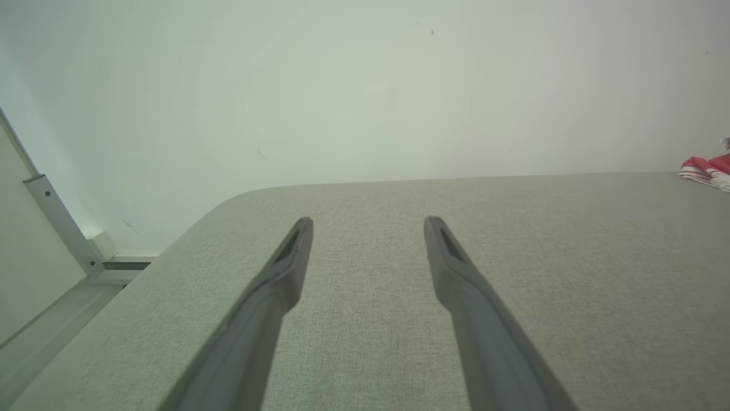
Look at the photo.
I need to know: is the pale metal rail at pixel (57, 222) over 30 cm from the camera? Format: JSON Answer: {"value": true}
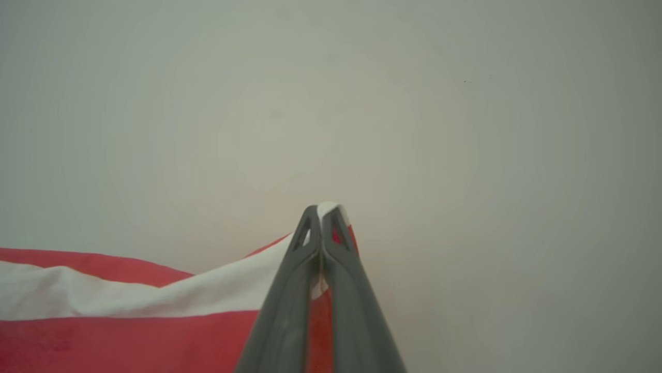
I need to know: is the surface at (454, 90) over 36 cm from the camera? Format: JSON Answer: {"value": false}
